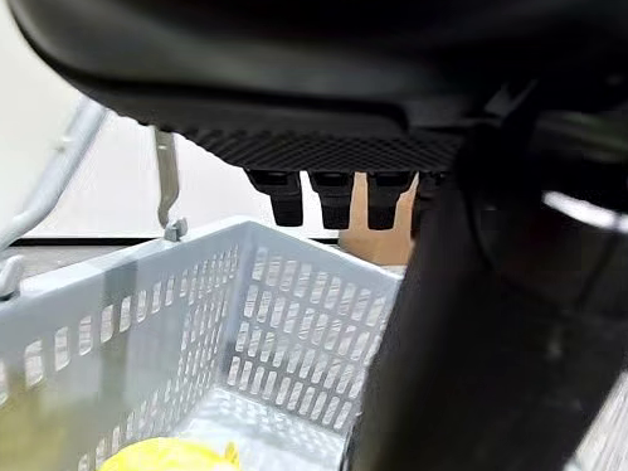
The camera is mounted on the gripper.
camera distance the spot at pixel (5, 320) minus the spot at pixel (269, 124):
3.9 in
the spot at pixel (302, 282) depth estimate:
15.4 in
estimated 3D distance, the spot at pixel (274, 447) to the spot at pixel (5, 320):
11.2 in
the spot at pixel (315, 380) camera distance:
15.9 in
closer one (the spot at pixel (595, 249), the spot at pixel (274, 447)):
the spot at pixel (595, 249)
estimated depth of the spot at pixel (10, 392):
7.1 in
